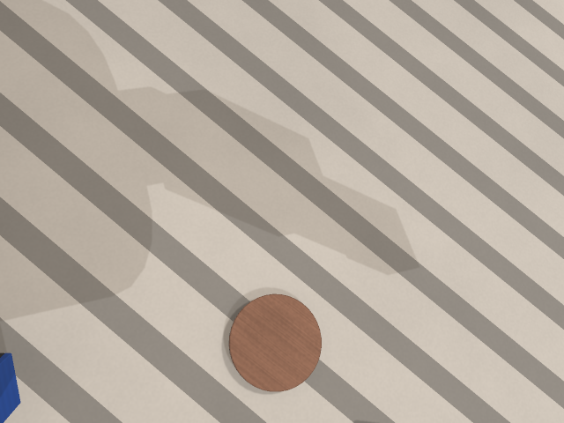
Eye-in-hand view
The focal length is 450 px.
Question: Estimate depth: the spot at x=201, y=109.
Answer: 0.13 metres from the camera.

Question: what depth is the coin near x=275, y=343 at
Answer: Somewhere near 0.11 metres.

Question: Find the distance between the spot at x=488, y=270 and the camera.
Answer: That's 0.13 metres.

